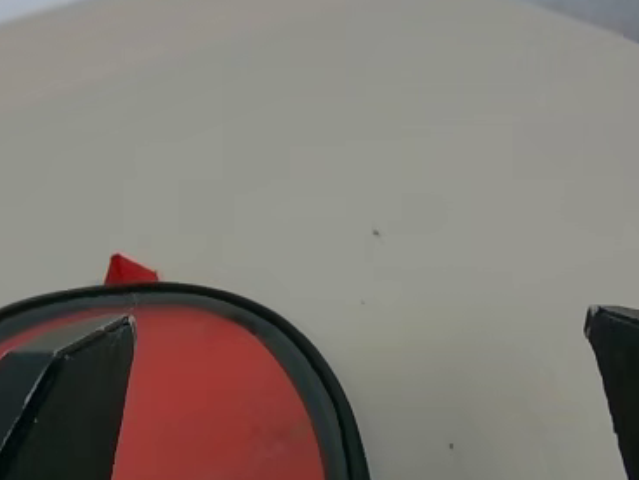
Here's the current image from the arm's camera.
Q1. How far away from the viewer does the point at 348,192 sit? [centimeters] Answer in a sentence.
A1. The distance between the lens and the point at 348,192 is 31.9 cm.

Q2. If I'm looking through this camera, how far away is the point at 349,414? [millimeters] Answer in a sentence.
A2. The point at 349,414 has a depth from the camera of 200 mm.

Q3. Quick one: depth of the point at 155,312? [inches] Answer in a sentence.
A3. From the viewpoint of this photo, the point at 155,312 is 9.2 in away.

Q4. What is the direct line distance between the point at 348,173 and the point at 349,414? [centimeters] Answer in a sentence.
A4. The point at 349,414 lies at a distance from the point at 348,173 of about 15.6 cm.

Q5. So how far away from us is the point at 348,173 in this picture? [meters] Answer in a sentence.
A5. From where the picture was taken, the point at 348,173 is about 0.332 m away.

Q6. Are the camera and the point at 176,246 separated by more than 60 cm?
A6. No.

